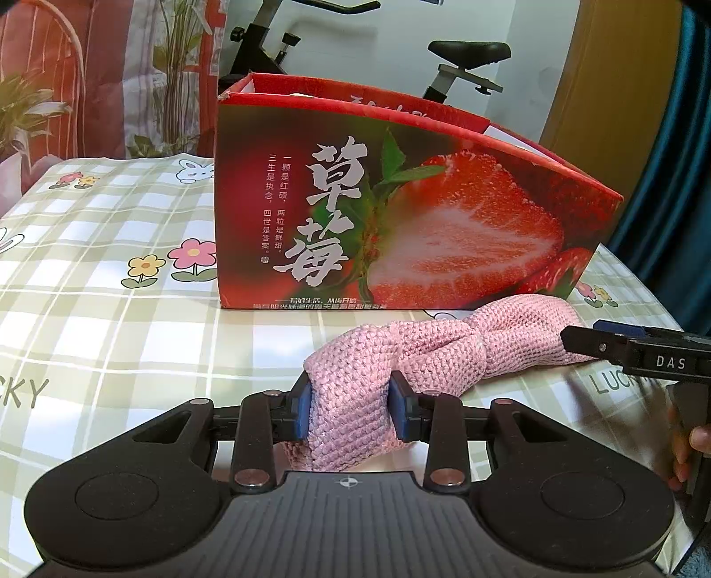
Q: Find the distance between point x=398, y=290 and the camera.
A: 0.217 meters or so.
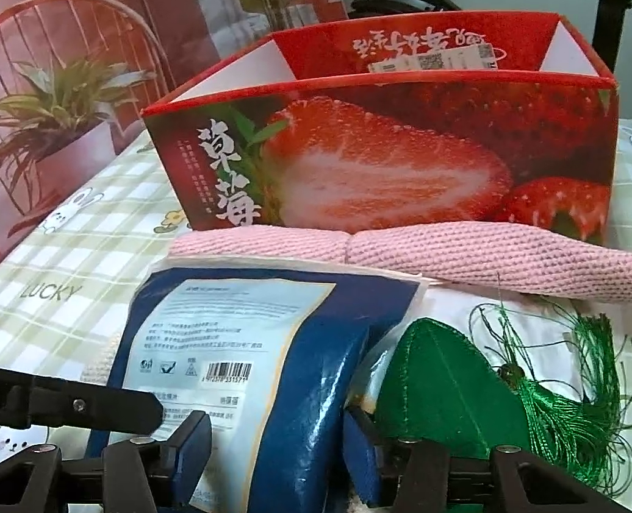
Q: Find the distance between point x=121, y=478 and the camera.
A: 0.070 meters or so.
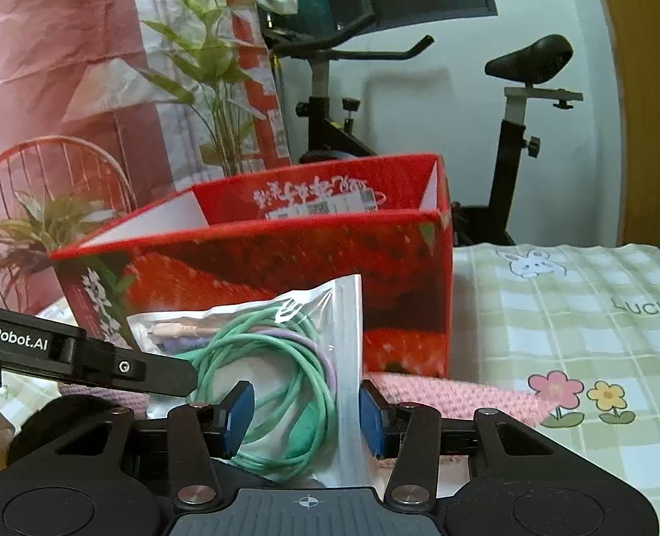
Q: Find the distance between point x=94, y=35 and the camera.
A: 0.535 meters or so.
